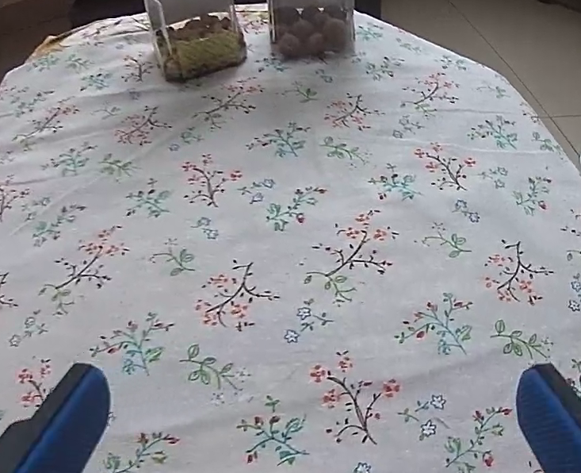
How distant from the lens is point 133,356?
30.0 centimetres

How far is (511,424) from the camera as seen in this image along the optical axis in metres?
0.257

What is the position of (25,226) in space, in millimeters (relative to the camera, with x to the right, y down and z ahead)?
(-228, -8, 376)

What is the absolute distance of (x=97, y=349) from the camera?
0.992 feet

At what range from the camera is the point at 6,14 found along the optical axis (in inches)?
46.38

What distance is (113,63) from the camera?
1.704ft

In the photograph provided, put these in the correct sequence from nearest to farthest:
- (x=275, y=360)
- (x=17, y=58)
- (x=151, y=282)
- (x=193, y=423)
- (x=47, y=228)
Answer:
(x=193, y=423)
(x=275, y=360)
(x=151, y=282)
(x=47, y=228)
(x=17, y=58)

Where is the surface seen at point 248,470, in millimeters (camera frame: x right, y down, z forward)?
(-25, 132, 253)

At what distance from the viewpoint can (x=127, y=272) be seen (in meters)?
0.341

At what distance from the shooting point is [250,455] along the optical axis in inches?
10.19

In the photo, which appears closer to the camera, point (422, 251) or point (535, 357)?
point (535, 357)

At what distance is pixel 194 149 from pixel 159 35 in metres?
0.152

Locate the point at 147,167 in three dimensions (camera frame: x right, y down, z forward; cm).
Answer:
(-12.5, -6.0, 41.0)

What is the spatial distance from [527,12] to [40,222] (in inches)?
52.51

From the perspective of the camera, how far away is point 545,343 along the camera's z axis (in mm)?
289

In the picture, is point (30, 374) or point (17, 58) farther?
point (17, 58)

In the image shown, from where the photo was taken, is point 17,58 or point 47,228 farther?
point 17,58

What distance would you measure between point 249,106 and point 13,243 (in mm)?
252

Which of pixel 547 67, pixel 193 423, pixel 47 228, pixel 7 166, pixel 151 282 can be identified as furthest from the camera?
pixel 547 67

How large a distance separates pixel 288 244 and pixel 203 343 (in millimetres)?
96

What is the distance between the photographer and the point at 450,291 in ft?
1.048

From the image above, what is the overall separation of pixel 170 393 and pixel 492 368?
20.2 cm

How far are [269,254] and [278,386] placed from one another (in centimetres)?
10.0
